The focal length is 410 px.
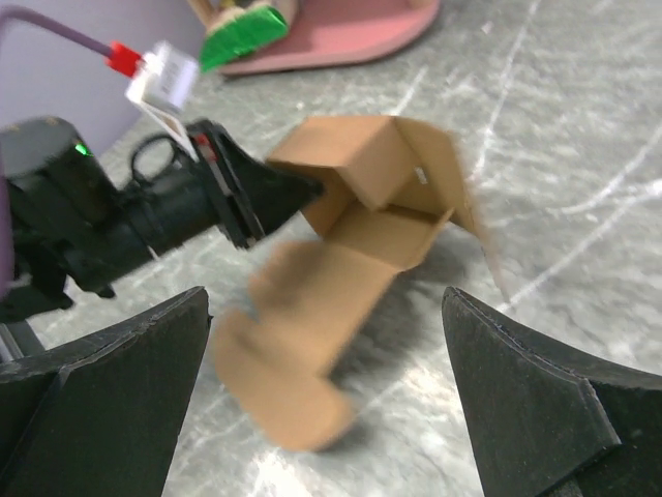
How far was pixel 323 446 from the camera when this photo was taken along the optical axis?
0.995ft

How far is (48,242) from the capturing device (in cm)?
26.0

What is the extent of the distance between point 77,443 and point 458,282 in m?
0.30

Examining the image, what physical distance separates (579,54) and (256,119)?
1.306 ft

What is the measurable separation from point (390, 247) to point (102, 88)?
622 mm

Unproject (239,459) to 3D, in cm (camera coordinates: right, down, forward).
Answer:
(-7.9, 16.9, 32.2)

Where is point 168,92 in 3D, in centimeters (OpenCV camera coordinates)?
(-11.0, -9.9, 26.0)

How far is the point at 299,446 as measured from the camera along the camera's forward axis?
0.952ft

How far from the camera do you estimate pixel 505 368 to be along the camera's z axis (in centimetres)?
9.3

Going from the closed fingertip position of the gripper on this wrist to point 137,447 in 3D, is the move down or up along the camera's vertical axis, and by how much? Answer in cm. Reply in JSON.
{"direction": "down", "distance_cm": 3.0}

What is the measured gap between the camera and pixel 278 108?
565 millimetres

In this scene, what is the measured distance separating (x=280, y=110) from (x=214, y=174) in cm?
30.0

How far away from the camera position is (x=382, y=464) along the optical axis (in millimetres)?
283

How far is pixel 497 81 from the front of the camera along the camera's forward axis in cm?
44.0

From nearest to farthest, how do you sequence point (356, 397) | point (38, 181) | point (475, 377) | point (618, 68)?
point (475, 377) < point (38, 181) < point (356, 397) < point (618, 68)

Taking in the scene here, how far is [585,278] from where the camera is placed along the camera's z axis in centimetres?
29.9

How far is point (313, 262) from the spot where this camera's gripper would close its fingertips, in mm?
236

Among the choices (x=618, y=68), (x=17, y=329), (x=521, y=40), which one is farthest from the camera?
(x=17, y=329)

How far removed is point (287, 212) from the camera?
0.35 m

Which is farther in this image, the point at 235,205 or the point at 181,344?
the point at 235,205

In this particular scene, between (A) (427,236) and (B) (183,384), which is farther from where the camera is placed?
(A) (427,236)

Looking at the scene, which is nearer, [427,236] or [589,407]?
[589,407]

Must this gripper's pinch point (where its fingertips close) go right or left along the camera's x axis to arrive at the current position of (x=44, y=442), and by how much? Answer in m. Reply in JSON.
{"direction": "left", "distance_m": 0.044}

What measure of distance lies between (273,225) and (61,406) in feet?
0.91

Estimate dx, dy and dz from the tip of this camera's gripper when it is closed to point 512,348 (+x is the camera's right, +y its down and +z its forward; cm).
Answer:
(4.4, 0.4, -6.0)

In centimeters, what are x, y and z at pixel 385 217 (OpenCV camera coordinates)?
(4.3, -2.6, 37.7)

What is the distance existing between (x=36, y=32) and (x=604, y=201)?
0.78 meters
